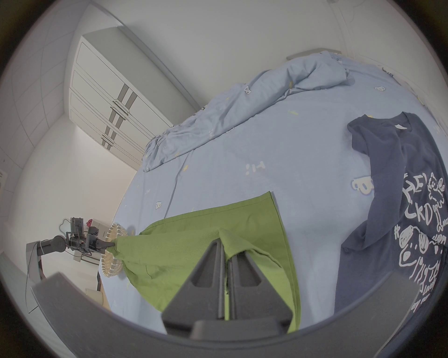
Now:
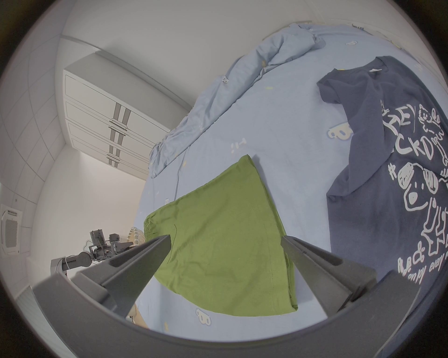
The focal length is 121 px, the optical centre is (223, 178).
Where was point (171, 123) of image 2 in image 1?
[175, 118]
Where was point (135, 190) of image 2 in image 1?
[123, 177]
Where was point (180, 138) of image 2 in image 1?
[184, 139]
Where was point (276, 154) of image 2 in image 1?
[298, 191]
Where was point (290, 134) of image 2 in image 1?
[315, 173]
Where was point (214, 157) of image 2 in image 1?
[223, 173]
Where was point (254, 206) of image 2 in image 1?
[268, 243]
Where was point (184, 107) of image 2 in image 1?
[191, 105]
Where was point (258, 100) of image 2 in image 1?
[281, 122]
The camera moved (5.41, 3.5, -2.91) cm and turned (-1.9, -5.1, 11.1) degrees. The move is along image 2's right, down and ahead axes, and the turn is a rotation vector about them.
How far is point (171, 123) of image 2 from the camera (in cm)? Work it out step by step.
Same point in image 1: (175, 118)
Lens distortion: too large to triangulate
Depth by eye ≈ 118.9 cm
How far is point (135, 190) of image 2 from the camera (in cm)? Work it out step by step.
Same point in image 1: (123, 177)
Lens distortion: too large to triangulate
Depth by eye ≈ 256.4 cm
